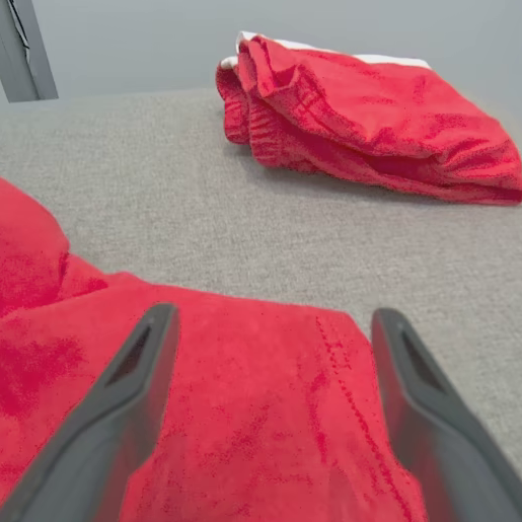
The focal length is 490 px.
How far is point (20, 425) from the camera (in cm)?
14.3
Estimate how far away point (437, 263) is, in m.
0.222
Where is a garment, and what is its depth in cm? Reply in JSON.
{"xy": [356, 118], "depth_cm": 23.0}
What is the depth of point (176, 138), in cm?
30.0
